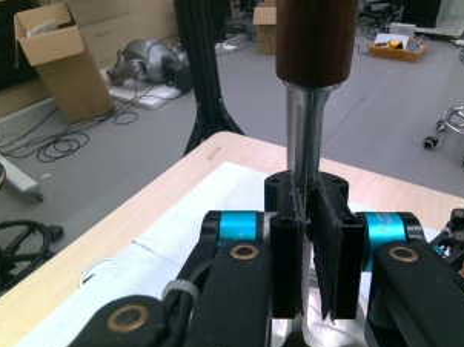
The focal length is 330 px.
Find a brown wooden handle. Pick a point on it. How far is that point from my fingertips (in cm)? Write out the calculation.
Where the fingertips would meet: pixel (298, 206), depth ≈ 11.4 cm
Brown wooden handle: pixel (317, 22), depth ≈ 7.7 cm
Forward = object depth - fingertip depth = 7.7 - 11.4 = -3.7 cm
Right of the fingertips ≈ 0.1 cm
Down from the fingertips ≈ -4.5 cm
Distance = √(forward² + right² + down²) = √((-3.7)² + 0.1² + (-4.5)²) = 5.8 cm
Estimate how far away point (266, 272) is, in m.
0.06
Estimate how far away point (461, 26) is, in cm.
297.3
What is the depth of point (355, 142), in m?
1.73
